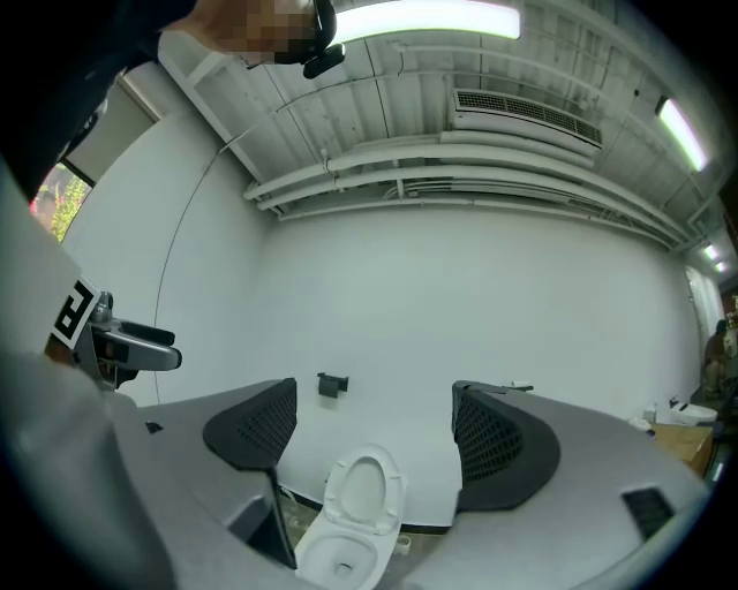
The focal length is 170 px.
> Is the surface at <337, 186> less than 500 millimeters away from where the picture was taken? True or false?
false
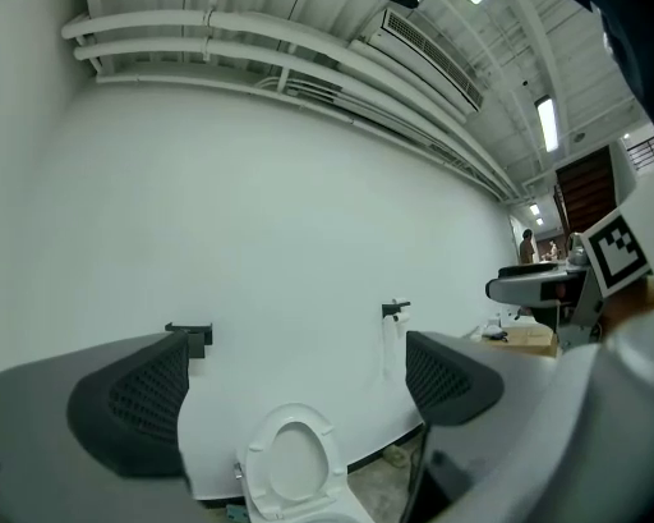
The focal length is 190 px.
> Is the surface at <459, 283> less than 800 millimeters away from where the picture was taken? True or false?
false
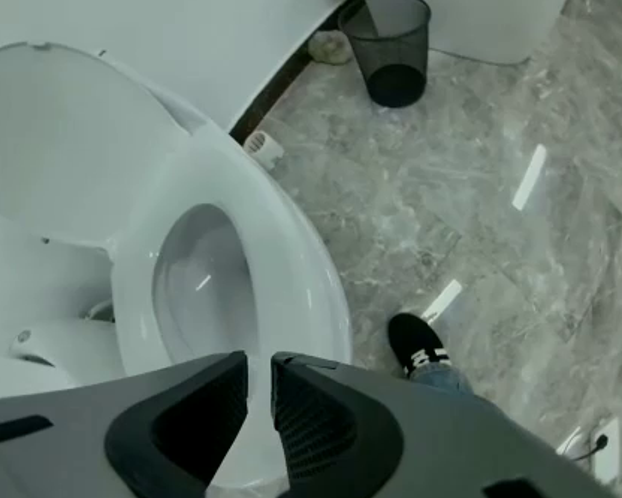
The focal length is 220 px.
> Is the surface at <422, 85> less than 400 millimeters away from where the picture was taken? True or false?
false
